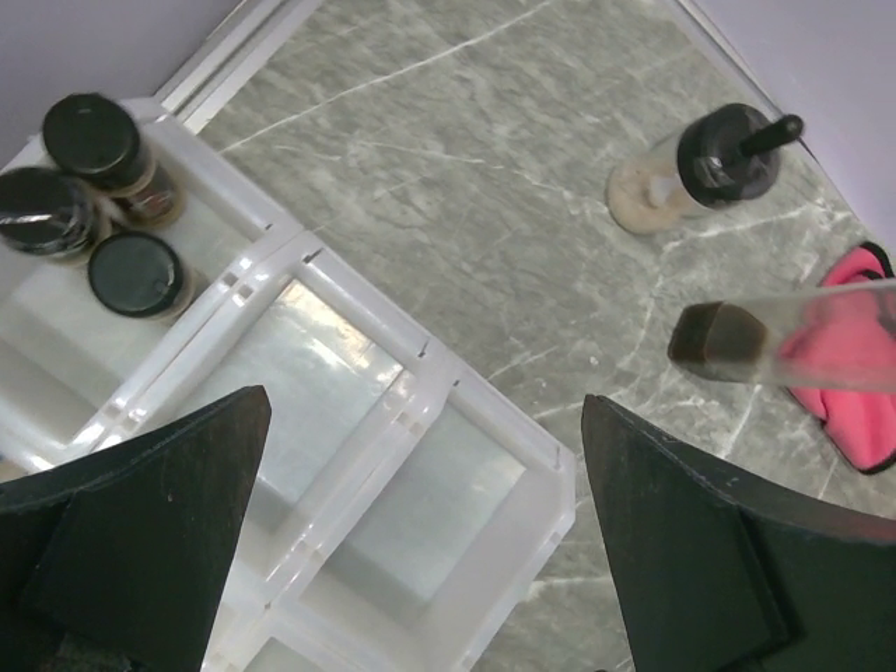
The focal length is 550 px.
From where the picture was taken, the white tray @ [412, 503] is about 39.1 centimetres away.
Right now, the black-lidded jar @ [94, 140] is 21.7 centimetres from the gripper tips.
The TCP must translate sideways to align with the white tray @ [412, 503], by 1.9 centimetres to the left.
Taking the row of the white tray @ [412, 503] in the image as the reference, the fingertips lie above it.
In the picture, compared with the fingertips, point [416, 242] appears higher.
